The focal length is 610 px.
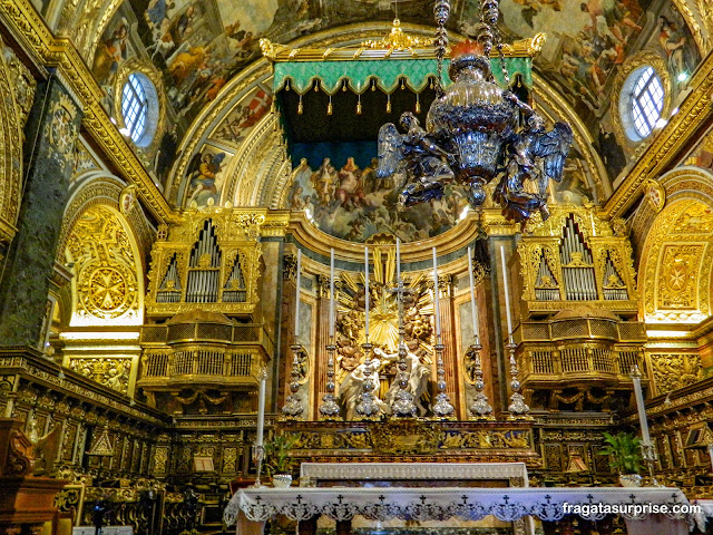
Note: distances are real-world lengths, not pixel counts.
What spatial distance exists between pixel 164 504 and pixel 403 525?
162 inches

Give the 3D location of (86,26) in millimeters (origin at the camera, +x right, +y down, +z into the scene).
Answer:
(-4333, -3869, 9781)

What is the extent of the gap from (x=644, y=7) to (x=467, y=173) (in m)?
7.67

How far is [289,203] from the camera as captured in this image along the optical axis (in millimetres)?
14656

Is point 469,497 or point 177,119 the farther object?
point 177,119

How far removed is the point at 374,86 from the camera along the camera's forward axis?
9.11 m

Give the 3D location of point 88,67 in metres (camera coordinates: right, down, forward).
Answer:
(-4.31, -3.22, 9.82)

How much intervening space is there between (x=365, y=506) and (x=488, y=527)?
3.68 meters

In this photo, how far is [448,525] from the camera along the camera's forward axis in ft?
24.7

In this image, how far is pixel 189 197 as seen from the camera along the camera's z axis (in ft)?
46.2

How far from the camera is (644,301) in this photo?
40.2 feet

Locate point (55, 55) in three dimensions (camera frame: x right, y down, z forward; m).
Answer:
(-4.48, -3.15, 9.06)

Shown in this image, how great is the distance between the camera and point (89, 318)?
12469mm

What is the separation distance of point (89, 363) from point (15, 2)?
6827 mm

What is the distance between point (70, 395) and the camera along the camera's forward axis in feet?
26.2

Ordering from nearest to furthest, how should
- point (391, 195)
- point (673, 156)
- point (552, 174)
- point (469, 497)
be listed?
point (469, 497), point (552, 174), point (673, 156), point (391, 195)

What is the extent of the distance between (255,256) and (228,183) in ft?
8.36

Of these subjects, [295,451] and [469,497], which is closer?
[469,497]

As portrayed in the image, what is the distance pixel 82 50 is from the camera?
9.75 metres

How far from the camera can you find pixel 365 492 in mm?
4480

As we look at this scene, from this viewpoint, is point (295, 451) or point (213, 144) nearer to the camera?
point (295, 451)

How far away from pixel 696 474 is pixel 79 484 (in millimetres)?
8416

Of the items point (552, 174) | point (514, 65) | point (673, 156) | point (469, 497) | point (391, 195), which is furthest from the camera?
point (391, 195)
